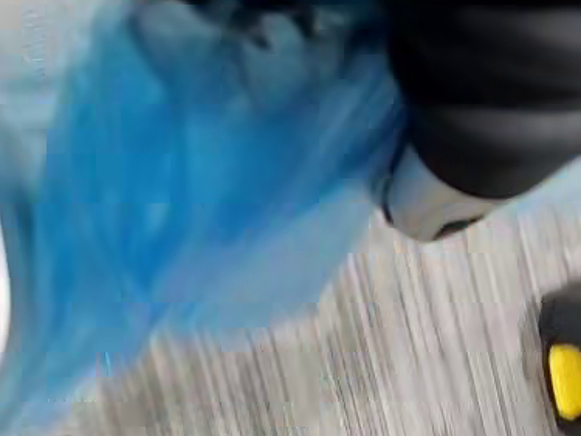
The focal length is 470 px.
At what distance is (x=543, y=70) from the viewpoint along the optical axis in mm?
44

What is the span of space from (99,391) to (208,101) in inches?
20.34

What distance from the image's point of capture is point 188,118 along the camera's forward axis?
0.100 meters

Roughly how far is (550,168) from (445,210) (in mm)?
20

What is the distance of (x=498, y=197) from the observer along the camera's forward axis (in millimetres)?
68

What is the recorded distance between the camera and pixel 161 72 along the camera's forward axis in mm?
93

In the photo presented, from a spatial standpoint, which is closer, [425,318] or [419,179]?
[419,179]

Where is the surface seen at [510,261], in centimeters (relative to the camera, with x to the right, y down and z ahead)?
(38.6, 7.6, 79.2)

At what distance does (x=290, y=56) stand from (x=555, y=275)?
0.916 m

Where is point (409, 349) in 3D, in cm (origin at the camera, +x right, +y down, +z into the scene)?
(18.1, 19.7, 70.1)

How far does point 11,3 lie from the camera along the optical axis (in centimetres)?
49.3

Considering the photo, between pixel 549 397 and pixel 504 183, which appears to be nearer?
pixel 504 183

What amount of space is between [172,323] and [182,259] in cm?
3.6

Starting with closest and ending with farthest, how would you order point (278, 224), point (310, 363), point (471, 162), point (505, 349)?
point (471, 162) → point (278, 224) → point (310, 363) → point (505, 349)

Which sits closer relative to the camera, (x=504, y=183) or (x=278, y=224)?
(x=504, y=183)

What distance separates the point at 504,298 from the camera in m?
0.784

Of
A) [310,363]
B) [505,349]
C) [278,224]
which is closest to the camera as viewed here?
[278,224]

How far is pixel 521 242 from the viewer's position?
0.804 m

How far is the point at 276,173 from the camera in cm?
9.5

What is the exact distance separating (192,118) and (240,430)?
0.570m

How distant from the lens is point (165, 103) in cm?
10.1

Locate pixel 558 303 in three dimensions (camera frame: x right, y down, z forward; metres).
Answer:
(0.476, 0.151, 0.799)

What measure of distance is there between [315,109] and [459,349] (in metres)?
0.745
